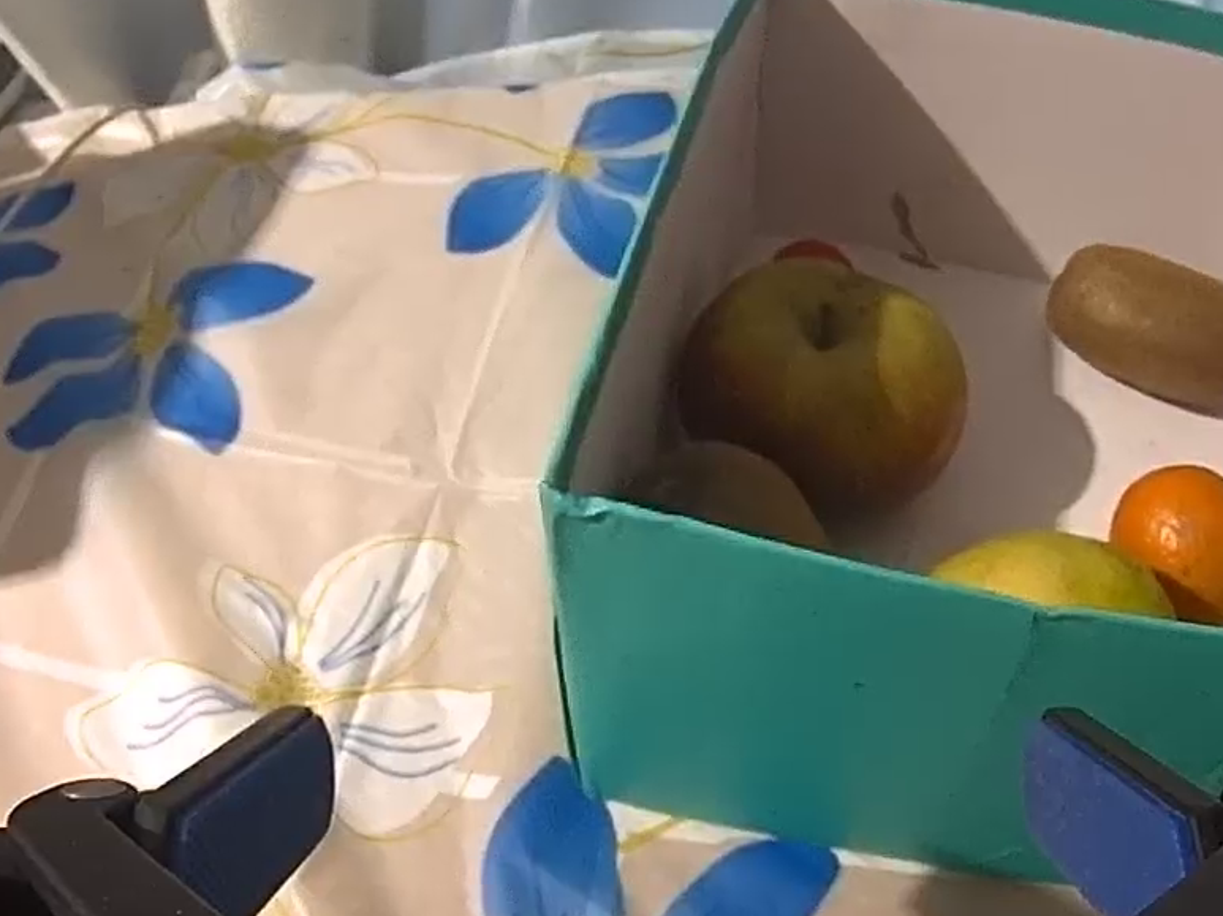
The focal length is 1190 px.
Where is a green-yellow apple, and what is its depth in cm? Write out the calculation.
Position in the image: (815, 366)
Opposite edges: (704, 310), (952, 447)
Apparent size = √((952 − 704)² + (447 − 310)²) = 283 px
True size ≈ 6.6 cm
Depth = focal length × true size ÷ apparent size = 1190 × 6.6 ÷ 283 = 27.8 cm
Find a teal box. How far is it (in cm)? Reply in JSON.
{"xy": [956, 122], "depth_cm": 33.4}
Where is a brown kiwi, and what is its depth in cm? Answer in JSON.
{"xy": [1149, 323], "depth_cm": 31.2}
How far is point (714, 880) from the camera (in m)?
0.242
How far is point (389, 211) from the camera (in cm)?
39.0
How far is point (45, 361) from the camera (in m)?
0.342
